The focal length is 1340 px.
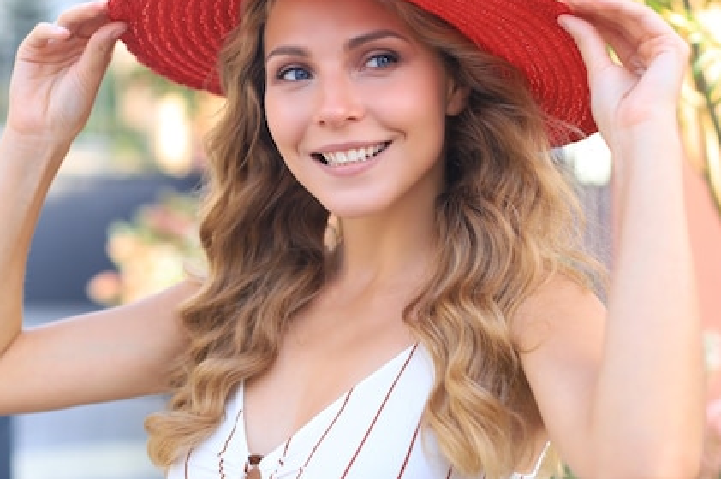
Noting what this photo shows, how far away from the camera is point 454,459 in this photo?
1.67 meters

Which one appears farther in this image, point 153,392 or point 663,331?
point 153,392

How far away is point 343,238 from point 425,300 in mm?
293

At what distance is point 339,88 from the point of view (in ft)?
5.87

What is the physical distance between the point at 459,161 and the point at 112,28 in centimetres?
59

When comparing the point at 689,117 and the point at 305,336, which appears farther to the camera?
the point at 689,117

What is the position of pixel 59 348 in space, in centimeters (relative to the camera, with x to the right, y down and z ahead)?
(-46, 17, 205)

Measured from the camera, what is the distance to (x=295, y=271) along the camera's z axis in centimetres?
214

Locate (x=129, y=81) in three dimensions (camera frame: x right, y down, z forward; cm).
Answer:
(-300, -206, 1725)

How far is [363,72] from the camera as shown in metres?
1.83

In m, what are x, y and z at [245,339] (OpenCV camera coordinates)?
(-0.17, 0.15, 2.01)

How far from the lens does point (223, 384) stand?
6.37 feet

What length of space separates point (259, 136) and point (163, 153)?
18712mm

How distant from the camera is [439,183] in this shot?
202 cm

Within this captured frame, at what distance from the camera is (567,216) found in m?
1.94

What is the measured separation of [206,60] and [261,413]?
67 cm

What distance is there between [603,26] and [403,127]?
30cm

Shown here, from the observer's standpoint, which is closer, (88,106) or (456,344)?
(456,344)

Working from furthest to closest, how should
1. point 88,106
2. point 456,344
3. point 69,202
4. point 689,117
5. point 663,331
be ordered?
point 69,202 > point 689,117 > point 88,106 > point 456,344 > point 663,331

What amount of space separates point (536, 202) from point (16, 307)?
0.80 meters

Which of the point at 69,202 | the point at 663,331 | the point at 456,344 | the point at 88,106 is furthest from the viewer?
the point at 69,202

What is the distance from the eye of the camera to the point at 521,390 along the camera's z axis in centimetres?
176

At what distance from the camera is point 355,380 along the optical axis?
71.9 inches
